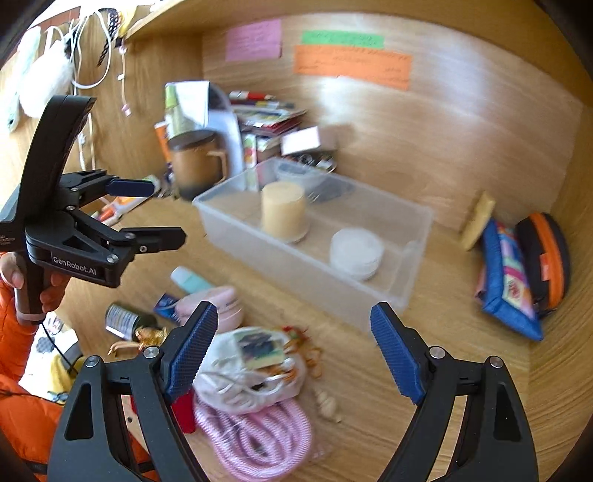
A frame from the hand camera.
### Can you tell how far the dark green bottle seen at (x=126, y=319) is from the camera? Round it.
7 in.

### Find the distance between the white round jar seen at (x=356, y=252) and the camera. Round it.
10 in.

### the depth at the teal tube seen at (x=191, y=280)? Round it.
10 in.

